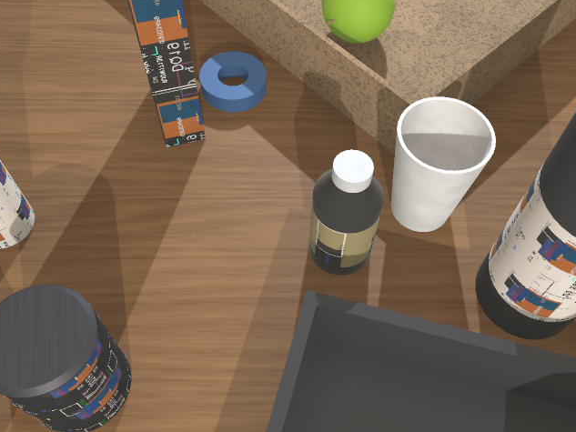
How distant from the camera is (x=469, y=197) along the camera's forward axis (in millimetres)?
568

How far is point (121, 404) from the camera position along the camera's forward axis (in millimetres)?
456

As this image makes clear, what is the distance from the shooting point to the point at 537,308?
1.464 feet

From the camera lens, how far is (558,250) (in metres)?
0.385

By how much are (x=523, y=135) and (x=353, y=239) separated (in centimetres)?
26.0

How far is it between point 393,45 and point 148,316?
40.2cm

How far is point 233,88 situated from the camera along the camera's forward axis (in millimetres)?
614

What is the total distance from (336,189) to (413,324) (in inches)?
4.45

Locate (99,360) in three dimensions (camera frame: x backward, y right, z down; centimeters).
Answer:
(-39.3, -12.2, 9.4)

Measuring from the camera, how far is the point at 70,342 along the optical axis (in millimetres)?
377

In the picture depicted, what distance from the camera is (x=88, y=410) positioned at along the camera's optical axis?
41.7 centimetres

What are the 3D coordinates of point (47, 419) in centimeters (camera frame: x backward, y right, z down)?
(-41.0, -16.1, 13.7)

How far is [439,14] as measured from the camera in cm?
70.4

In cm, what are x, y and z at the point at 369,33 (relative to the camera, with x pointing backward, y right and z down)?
(-63.4, 8.8, -19.5)

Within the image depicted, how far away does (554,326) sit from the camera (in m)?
0.469
